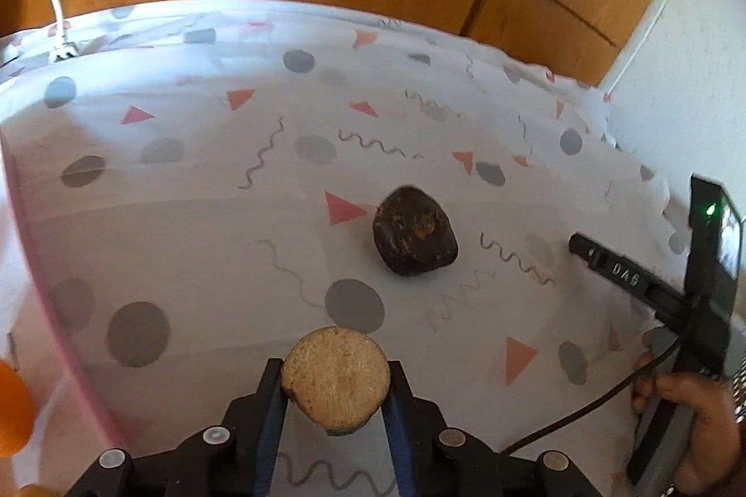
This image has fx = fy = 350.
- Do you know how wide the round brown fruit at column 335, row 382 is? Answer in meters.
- roughly 0.033 meters
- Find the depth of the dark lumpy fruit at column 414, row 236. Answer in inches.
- roughly 6.9 inches
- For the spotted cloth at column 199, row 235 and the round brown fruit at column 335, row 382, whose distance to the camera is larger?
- the spotted cloth
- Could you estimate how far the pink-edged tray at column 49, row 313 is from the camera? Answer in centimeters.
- roughly 10.7 centimeters
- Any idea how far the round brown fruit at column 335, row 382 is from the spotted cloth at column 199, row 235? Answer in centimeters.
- roughly 11.0 centimeters
